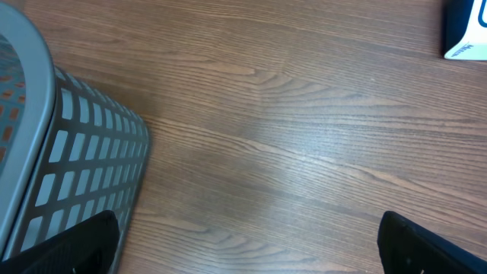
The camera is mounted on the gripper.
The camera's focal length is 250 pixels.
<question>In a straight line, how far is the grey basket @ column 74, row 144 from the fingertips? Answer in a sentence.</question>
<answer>The gap from the gripper tips to the grey basket @ column 74, row 144 is around 19.7 centimetres.</answer>
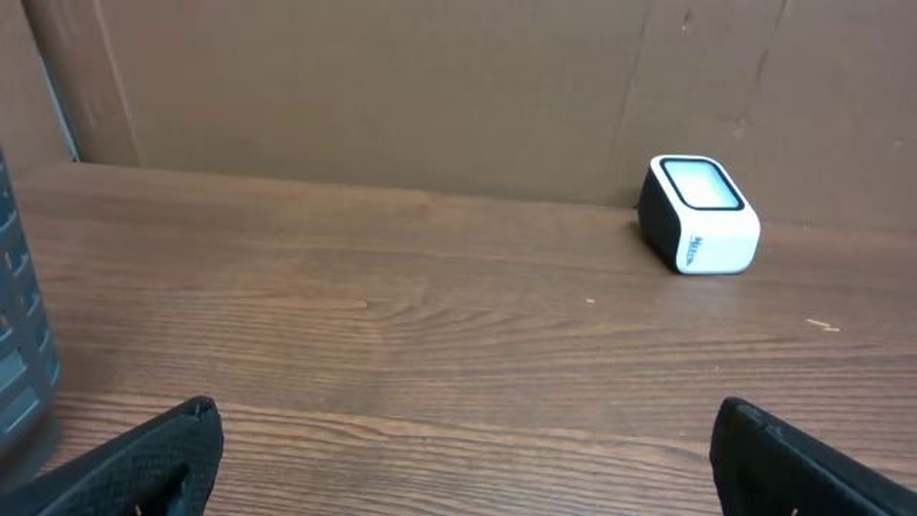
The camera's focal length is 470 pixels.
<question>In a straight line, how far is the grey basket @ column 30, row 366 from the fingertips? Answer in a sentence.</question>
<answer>The gap from the gripper tips to the grey basket @ column 30, row 366 is around 25.3 centimetres.</answer>
